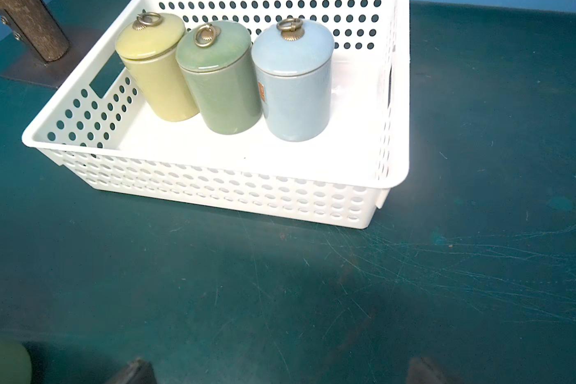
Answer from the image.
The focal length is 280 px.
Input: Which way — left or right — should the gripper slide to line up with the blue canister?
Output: right
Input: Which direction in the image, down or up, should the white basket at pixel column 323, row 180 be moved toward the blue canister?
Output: up
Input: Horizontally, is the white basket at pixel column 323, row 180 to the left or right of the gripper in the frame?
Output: right
